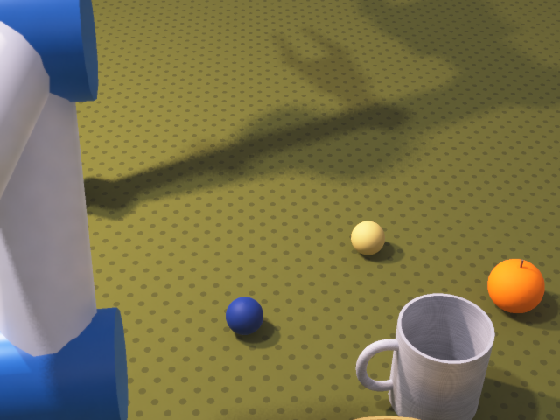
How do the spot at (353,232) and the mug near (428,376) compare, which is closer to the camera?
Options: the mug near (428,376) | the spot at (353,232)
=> the mug near (428,376)
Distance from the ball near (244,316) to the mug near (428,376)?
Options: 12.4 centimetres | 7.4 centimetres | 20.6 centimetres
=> 20.6 centimetres
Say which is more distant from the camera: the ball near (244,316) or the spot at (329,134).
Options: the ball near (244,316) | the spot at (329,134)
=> the spot at (329,134)
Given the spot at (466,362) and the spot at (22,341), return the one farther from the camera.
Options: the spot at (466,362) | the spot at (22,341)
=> the spot at (466,362)
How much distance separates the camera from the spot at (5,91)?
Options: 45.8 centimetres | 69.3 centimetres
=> 45.8 centimetres
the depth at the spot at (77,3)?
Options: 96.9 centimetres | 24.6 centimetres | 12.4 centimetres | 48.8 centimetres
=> 48.8 centimetres
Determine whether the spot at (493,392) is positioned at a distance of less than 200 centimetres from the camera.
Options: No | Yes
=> Yes
